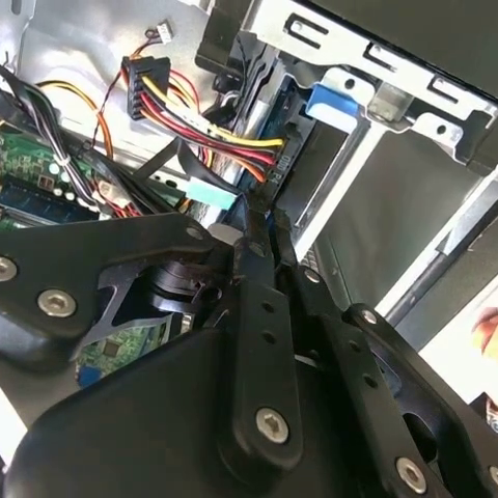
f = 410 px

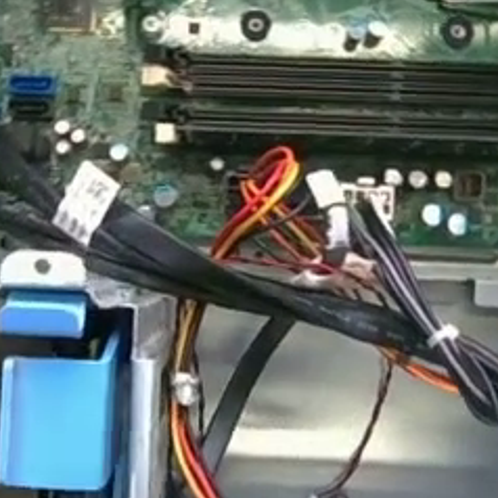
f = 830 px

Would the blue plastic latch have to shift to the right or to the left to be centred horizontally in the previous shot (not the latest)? left
